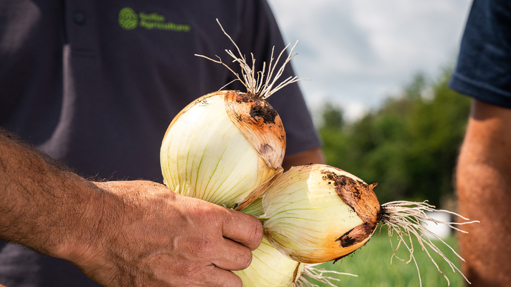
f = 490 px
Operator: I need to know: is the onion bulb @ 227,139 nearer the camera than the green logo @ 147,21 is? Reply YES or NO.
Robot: YES
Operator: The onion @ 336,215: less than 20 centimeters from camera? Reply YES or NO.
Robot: NO
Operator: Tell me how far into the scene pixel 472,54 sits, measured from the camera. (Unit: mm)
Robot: 643 millimeters
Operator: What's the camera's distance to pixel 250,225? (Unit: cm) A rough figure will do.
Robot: 36 centimeters
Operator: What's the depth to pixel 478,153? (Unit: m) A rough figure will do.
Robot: 0.64 meters
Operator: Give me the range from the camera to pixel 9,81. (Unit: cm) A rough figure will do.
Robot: 47 centimeters
